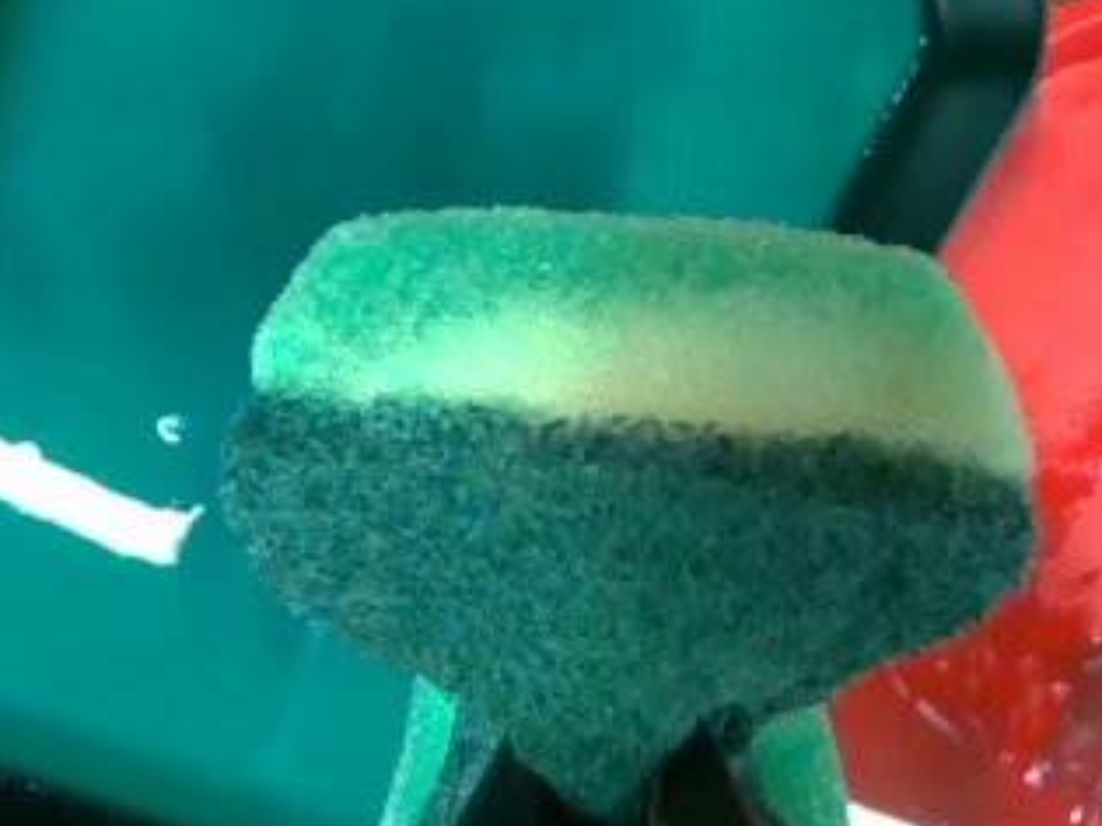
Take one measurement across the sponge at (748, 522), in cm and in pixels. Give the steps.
True span: about 5.2 cm
Edges: (258, 560), (1025, 501)
Span in the image = sqrt((1025 - 258)^2 + (560 - 501)^2) = 769 px
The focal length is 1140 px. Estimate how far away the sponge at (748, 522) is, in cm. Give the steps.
Distance = focal length * true span / span in the image = 1140 * 5.2 / 769 = 7.7 cm
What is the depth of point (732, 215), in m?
0.231
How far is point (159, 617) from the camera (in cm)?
25.7
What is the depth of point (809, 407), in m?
0.073
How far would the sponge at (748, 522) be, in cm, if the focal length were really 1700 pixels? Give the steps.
Distance = focal length * true span / span in the image = 1700 * 5.2 / 769 = 11.5 cm
